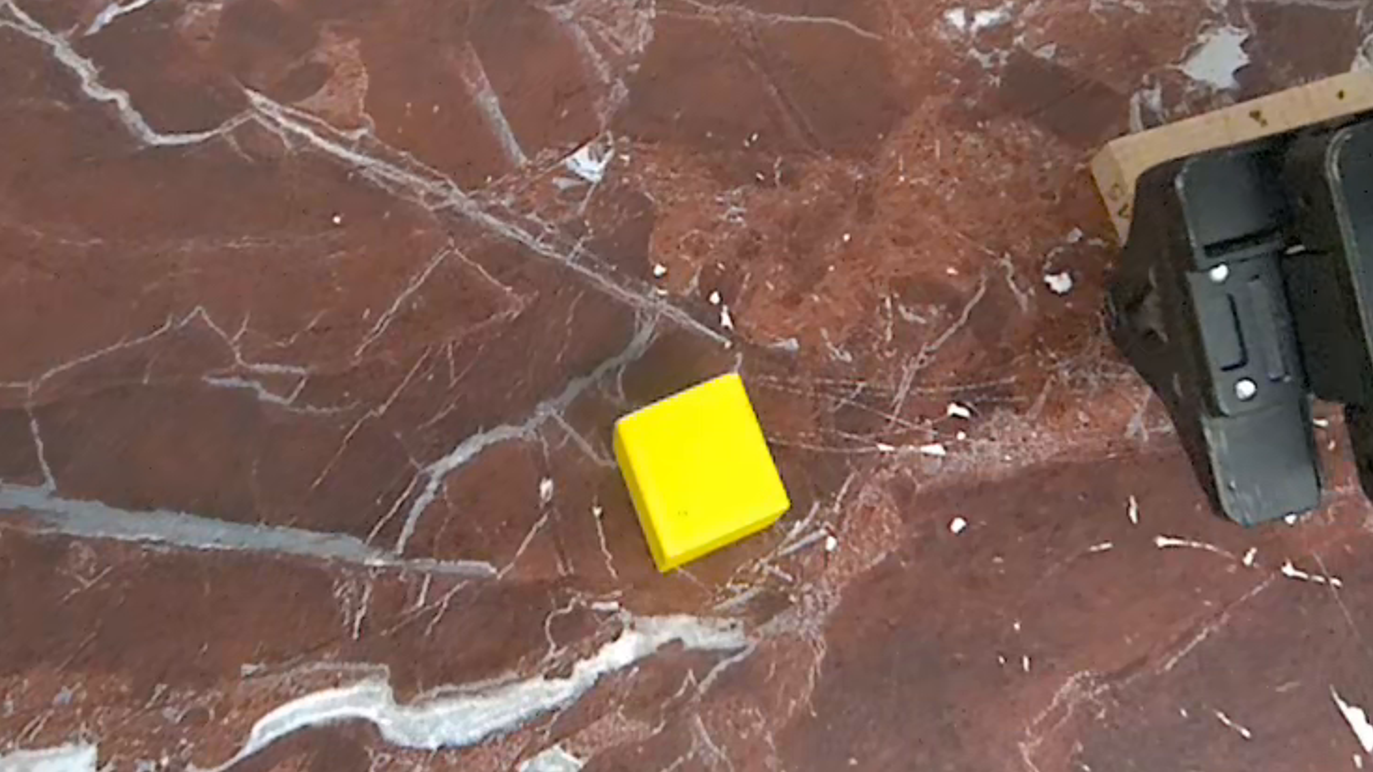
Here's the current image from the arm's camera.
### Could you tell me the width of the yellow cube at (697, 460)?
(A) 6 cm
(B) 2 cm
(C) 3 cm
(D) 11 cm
(C)

